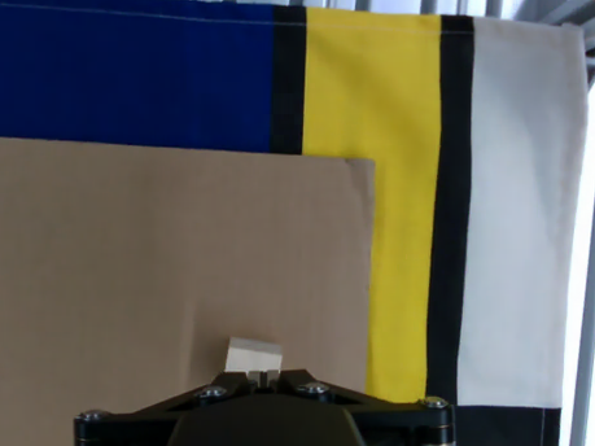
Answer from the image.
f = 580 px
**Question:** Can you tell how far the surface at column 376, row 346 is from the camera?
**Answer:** Close to 0.359 metres.

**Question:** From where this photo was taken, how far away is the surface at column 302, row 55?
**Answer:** 0.354 metres.

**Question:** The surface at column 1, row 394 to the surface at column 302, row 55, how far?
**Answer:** approx 0.269 metres

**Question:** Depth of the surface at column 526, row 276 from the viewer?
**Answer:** Around 0.368 metres.

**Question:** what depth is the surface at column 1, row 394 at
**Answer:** About 0.337 metres from the camera.

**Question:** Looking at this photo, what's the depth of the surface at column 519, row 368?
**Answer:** Close to 0.368 metres.

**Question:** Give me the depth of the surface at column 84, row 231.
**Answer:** The surface at column 84, row 231 sits about 0.341 metres away.

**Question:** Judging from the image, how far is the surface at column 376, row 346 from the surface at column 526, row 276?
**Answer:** Roughly 0.102 metres.

